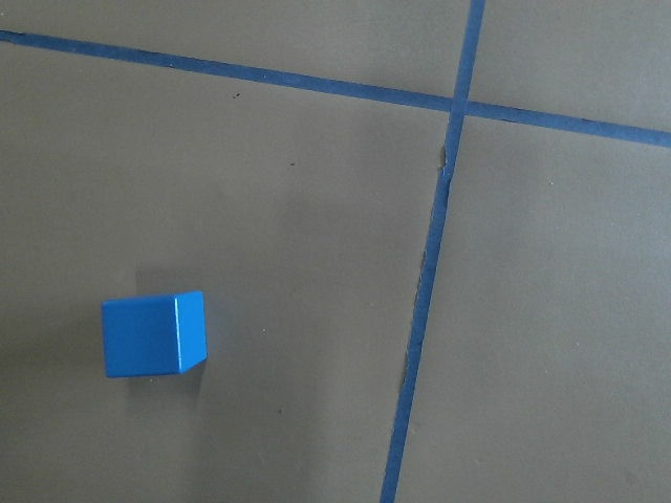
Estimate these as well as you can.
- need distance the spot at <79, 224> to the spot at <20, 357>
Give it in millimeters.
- Estimated: 109 mm.
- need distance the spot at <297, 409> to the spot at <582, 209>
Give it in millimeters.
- Estimated: 244 mm.
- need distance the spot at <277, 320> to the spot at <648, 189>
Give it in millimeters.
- Estimated: 273 mm.
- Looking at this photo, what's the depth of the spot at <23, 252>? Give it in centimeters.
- Around 36.3 cm.
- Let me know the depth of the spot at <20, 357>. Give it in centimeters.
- Approximately 36.1 cm.
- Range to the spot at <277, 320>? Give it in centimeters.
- Around 34.8 cm.
